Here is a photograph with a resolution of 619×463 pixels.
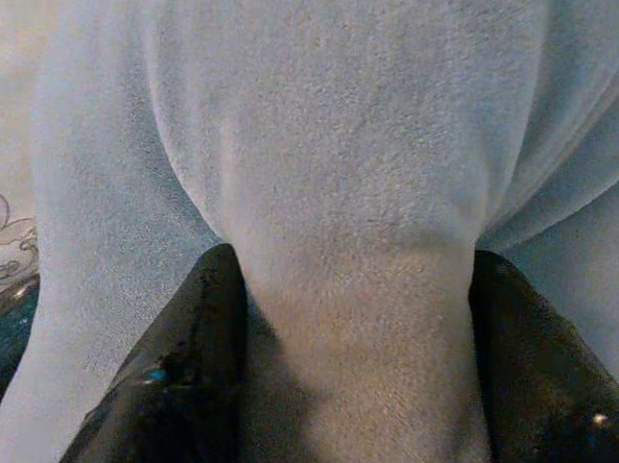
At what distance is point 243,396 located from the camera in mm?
75

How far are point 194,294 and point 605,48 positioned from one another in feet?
0.265

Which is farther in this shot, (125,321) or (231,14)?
(125,321)

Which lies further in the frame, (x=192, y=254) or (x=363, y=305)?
(x=192, y=254)

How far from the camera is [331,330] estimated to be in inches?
2.78

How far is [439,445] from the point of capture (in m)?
0.067

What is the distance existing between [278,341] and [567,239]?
8.0 cm

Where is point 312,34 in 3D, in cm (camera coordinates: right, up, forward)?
(0.0, 3.1, 6.8)

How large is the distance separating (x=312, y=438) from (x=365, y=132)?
5.0 centimetres

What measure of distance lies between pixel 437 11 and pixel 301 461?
0.073 meters

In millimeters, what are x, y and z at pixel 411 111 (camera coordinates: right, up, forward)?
(16, 19, 66)

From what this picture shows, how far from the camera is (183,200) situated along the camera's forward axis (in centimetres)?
9.9

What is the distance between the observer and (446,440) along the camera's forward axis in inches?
2.65

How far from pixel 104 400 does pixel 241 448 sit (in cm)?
2.4

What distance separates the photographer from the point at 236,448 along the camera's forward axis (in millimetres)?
71

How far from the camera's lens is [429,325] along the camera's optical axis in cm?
6.9

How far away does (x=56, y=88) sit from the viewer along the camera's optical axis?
4.16 inches

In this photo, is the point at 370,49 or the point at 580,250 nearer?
the point at 370,49

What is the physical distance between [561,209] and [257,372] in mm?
74

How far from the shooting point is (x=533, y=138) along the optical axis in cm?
7.5

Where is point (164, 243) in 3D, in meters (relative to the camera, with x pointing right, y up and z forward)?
(-0.035, -0.003, 0.104)
